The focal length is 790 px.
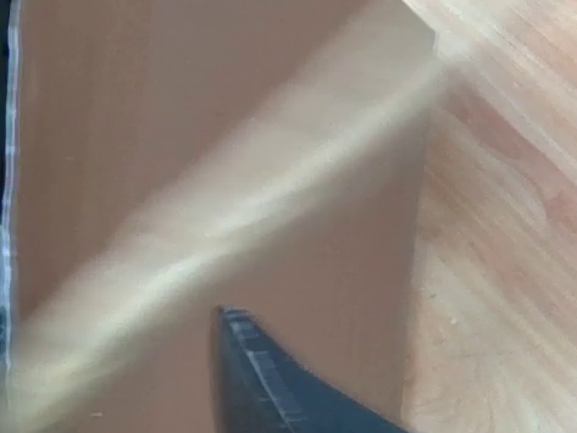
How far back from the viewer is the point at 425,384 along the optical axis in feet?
1.208

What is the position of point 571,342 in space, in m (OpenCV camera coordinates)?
(0.115, 0.053, 0.357)

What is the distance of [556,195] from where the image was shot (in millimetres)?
365

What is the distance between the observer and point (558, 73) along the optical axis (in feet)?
1.216

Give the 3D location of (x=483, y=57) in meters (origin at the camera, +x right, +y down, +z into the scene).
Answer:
(0.085, -0.071, 0.379)

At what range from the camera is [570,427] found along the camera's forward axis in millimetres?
353

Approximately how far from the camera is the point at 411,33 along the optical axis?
0.377m

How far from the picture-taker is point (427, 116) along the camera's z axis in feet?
1.252

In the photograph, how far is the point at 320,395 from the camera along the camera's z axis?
0.327ft

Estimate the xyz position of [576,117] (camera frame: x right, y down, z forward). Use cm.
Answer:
(11.9, -4.2, 36.6)

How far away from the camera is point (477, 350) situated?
36.5cm

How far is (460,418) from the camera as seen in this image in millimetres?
363
